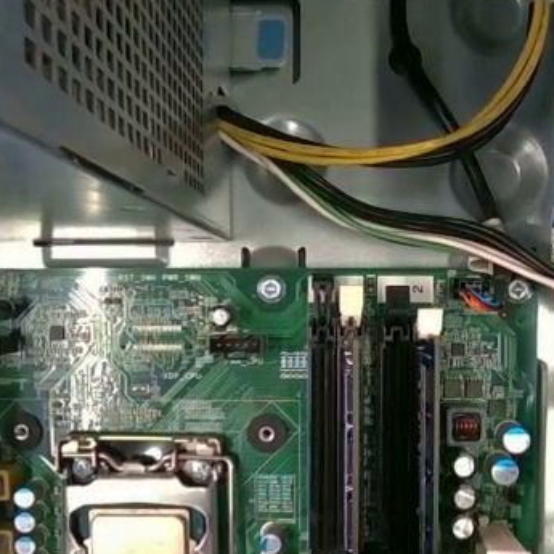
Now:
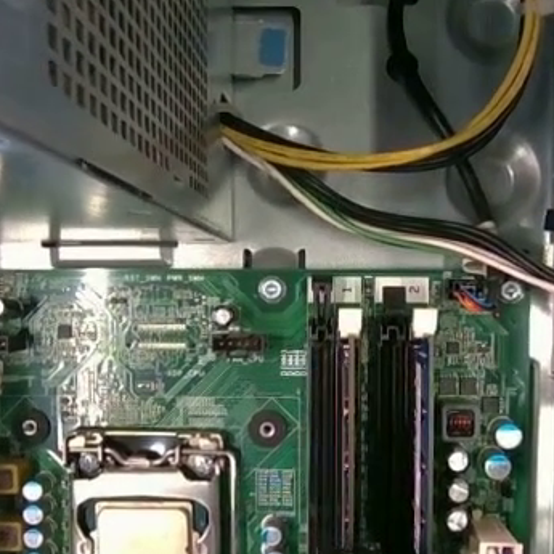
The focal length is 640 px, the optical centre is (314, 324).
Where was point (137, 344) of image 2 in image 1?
[132, 346]
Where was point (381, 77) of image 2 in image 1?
[383, 70]
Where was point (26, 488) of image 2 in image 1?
[18, 495]
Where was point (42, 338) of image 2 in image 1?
[34, 339]
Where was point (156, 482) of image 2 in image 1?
[152, 488]
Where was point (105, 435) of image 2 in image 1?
[99, 440]
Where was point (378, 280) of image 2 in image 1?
[380, 279]
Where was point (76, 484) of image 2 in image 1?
[69, 490]
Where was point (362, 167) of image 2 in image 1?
[364, 162]
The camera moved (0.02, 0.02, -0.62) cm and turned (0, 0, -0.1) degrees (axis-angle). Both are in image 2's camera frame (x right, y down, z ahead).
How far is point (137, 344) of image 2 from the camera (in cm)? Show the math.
In image 1: (132, 346)
Lens distortion: small
With the camera's turn undone = (132, 346) rotated by (0, 0, 0.1) degrees = (132, 346)
Parallax in x = 132 - 137 = -5 px, too small to triangulate
Estimated depth ≈ 19.7 cm
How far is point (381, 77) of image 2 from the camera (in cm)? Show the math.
In image 1: (383, 70)
Lens distortion: small
With the camera's turn undone = (383, 70) rotated by (0, 0, 0.1) degrees = (383, 70)
Parallax in y = 70 - 77 = -7 px, too small to triangulate
Estimated depth ≈ 20.1 cm
